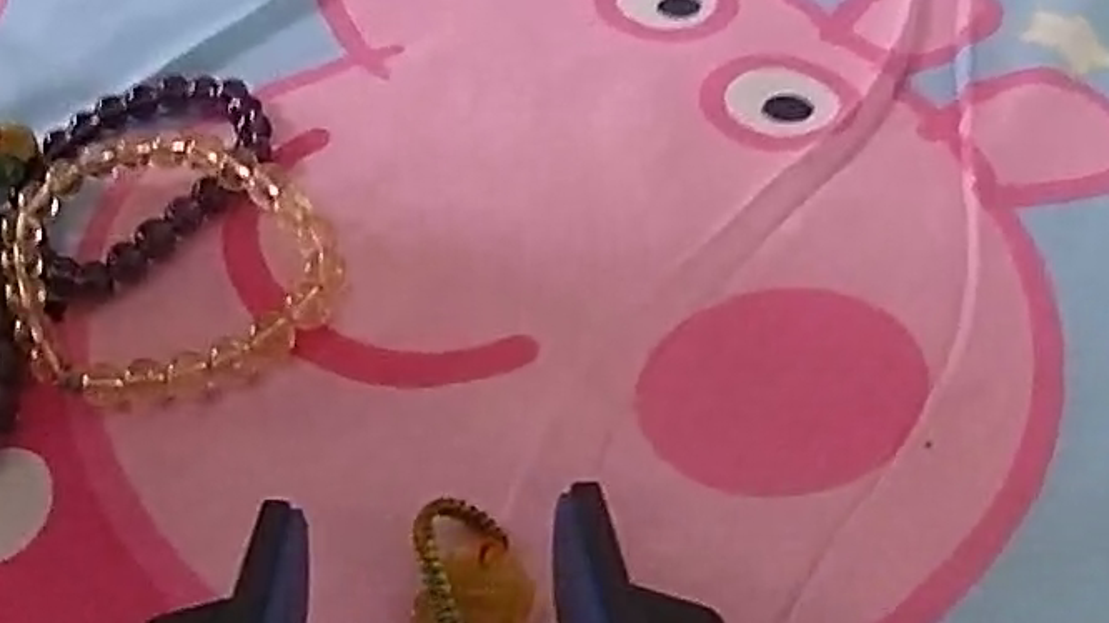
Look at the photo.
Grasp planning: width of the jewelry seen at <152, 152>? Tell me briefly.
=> Somewhere near 6.1 cm.
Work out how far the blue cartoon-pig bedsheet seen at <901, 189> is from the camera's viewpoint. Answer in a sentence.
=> It's roughly 18.1 cm from the lens.
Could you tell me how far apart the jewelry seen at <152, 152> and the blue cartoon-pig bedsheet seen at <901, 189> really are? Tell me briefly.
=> approx 15.0 cm
